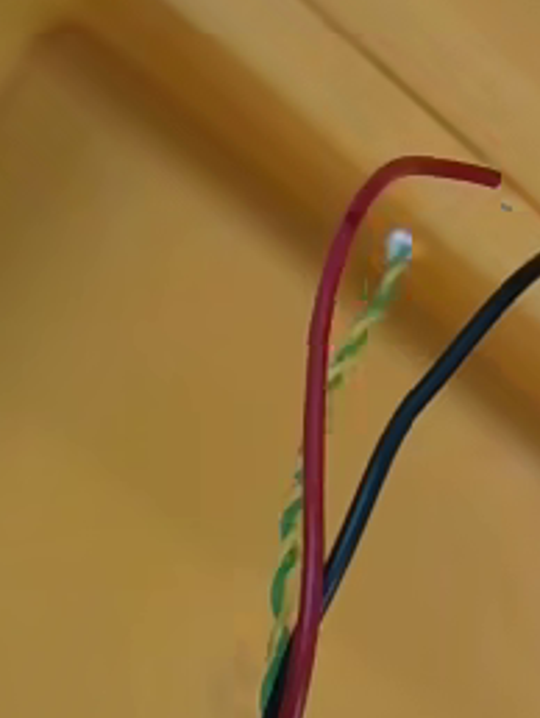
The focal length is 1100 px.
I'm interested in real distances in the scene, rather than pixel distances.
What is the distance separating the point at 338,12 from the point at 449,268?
0.050 m

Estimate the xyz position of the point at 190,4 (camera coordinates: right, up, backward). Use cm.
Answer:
(-1.3, 5.8, -19.8)

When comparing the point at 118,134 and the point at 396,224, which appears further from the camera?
the point at 118,134

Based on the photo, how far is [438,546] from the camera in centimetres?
27.5

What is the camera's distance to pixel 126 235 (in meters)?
0.263

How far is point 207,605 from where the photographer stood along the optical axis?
27.2 cm

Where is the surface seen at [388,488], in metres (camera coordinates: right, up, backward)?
(0.029, -0.032, -0.273)

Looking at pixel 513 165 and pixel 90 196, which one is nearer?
pixel 513 165

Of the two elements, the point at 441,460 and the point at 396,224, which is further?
the point at 441,460

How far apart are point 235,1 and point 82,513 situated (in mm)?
125

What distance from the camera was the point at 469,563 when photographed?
27.7 centimetres

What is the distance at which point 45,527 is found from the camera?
0.875 ft

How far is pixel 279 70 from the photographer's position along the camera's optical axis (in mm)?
200

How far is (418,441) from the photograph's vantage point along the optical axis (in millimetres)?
273

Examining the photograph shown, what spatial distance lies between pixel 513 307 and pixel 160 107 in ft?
0.320

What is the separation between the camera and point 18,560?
0.267m

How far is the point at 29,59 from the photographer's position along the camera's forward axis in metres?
0.258

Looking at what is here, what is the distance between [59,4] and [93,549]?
0.122 m

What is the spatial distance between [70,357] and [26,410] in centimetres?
1.7

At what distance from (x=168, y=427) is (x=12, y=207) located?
6.2 centimetres

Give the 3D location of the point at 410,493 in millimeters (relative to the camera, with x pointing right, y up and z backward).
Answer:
(35, -34, -274)
